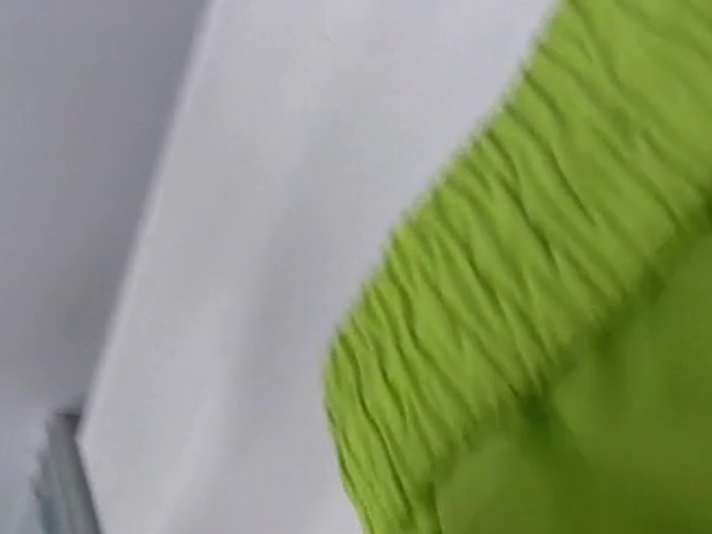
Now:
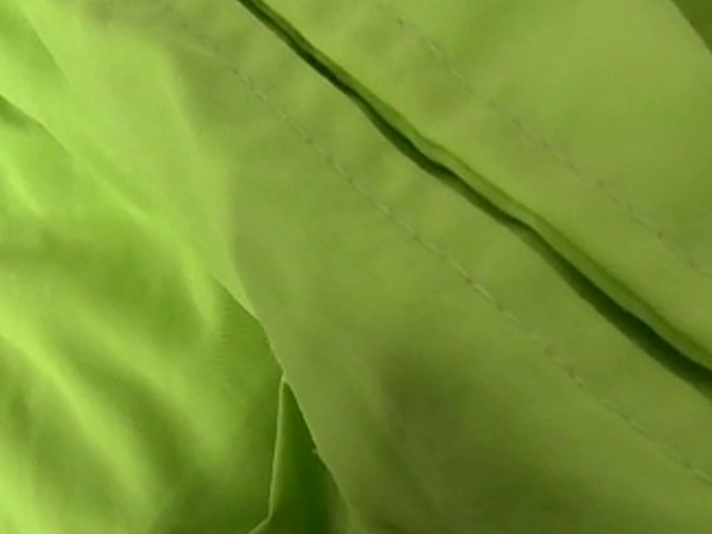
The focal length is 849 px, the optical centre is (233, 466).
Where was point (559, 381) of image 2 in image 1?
out of view
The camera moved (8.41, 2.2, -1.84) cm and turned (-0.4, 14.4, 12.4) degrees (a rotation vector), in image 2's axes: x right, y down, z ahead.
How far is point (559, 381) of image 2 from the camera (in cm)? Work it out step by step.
Same point in image 1: out of view, so can't triangulate
Depth: about 10.7 cm
